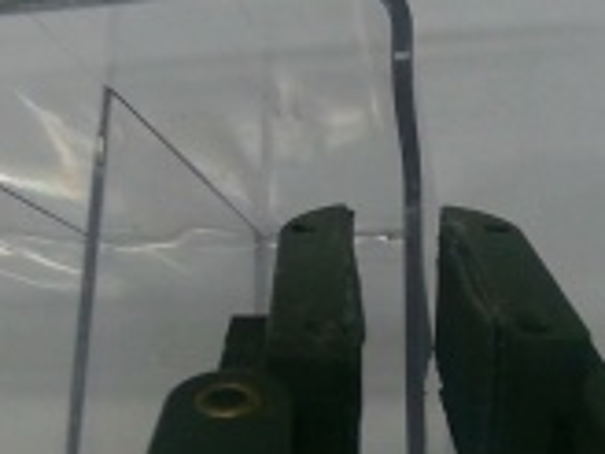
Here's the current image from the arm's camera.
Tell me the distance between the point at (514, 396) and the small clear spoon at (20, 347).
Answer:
I can't answer that: there isn't a small clear spoon in the photo.
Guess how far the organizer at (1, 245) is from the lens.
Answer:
About 7.9 inches from the camera.
